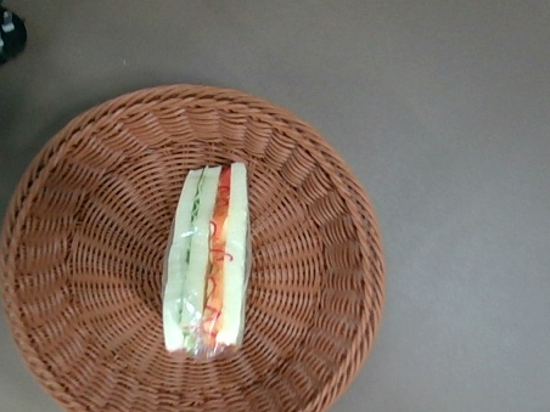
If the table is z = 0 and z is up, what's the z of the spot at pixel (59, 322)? 24 millimeters
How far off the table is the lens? 401 millimeters
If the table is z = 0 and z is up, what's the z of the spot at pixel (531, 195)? 0 millimeters
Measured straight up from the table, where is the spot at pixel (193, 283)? 109 millimeters
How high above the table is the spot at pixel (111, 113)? 57 millimeters
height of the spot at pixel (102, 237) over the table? 15 millimeters
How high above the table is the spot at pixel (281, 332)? 18 millimeters
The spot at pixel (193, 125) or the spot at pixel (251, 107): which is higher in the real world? the spot at pixel (251, 107)
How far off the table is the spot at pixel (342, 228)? 41 millimeters
